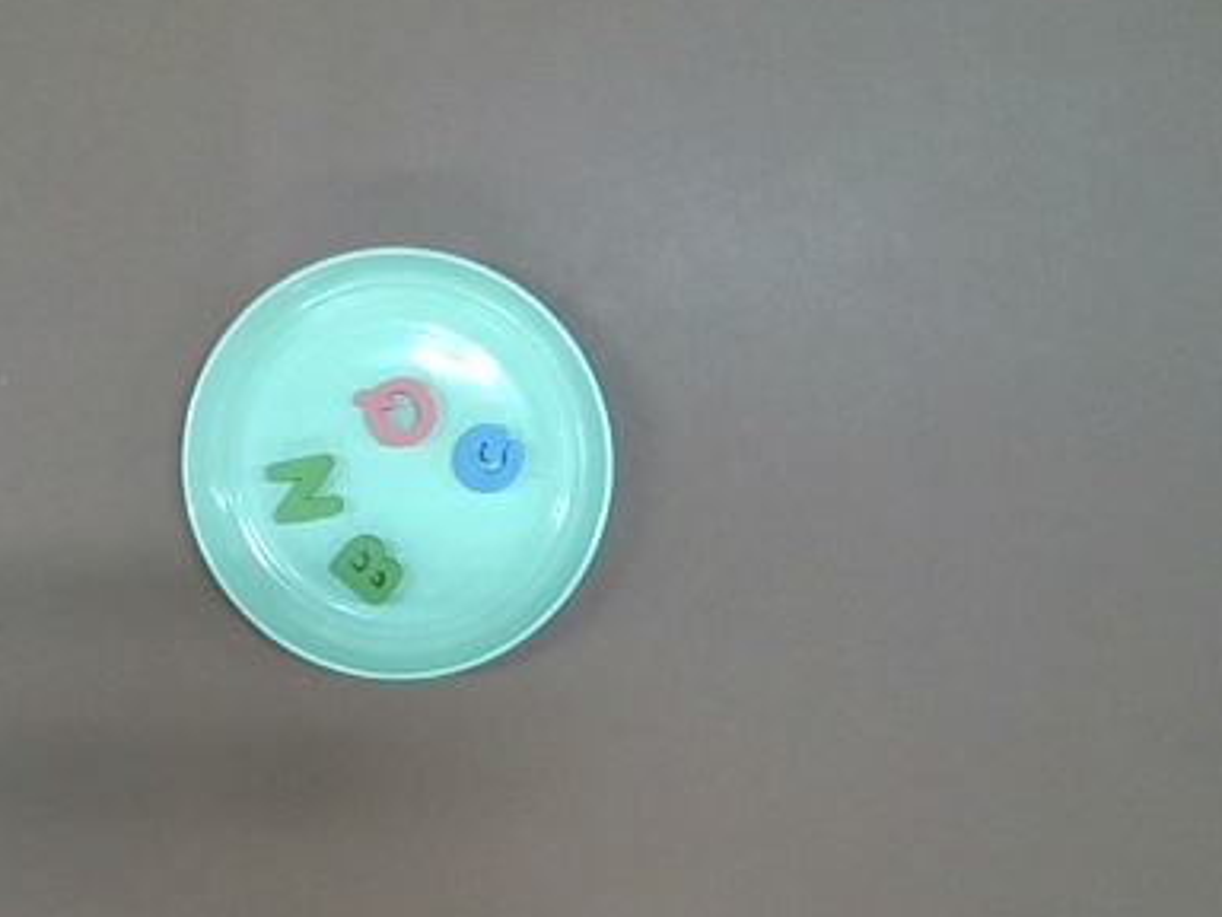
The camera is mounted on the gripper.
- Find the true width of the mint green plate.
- roughly 19.9 centimetres
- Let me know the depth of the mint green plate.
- roughly 58.5 centimetres
